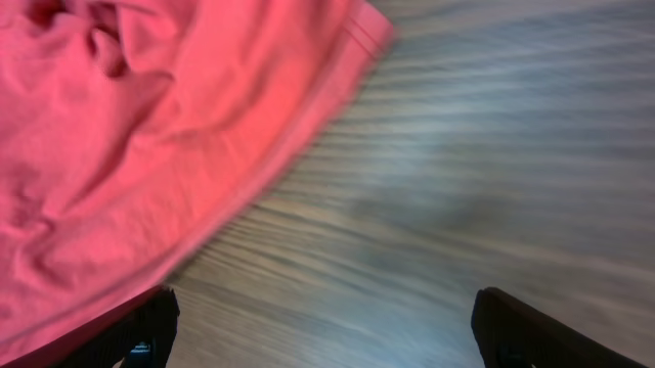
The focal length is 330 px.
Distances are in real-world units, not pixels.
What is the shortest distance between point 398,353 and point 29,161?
35.9 centimetres

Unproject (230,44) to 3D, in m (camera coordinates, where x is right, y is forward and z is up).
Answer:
(-0.060, 0.210, 0.088)

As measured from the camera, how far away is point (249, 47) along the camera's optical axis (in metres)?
0.21

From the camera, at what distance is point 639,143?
14.6 cm

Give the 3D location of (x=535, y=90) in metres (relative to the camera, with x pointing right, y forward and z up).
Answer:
(0.102, 0.159, 0.045)

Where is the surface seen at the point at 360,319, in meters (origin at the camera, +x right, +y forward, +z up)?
(0.022, 0.201, -0.083)

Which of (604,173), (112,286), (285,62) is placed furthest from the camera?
(112,286)

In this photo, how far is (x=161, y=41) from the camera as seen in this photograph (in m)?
0.23

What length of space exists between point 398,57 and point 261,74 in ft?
0.28

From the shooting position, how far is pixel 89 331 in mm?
66

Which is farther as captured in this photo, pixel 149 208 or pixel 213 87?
pixel 149 208

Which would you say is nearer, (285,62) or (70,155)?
(285,62)

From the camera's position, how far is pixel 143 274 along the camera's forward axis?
0.26 meters

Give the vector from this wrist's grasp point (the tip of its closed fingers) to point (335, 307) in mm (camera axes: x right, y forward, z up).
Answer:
(7, 112, -43)

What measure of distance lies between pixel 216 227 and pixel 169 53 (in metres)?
0.13

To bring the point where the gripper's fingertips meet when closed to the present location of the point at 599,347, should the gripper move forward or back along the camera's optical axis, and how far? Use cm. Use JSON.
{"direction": "back", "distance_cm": 3.4}

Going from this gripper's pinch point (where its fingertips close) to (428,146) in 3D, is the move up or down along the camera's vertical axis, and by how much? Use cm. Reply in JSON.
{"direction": "up", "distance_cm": 5.4}

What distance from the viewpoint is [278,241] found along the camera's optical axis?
219mm

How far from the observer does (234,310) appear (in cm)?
23.6

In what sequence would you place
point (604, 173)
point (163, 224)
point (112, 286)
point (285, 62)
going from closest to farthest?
point (604, 173), point (285, 62), point (163, 224), point (112, 286)

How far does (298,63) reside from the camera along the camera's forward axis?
20.1 cm

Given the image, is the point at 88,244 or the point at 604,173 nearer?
the point at 604,173

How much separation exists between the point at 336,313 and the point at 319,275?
0.03 meters

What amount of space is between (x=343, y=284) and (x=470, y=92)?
0.428ft

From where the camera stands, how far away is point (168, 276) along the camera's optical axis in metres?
0.26

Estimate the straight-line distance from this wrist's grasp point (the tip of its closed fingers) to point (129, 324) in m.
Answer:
0.05

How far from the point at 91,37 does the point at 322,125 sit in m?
0.21
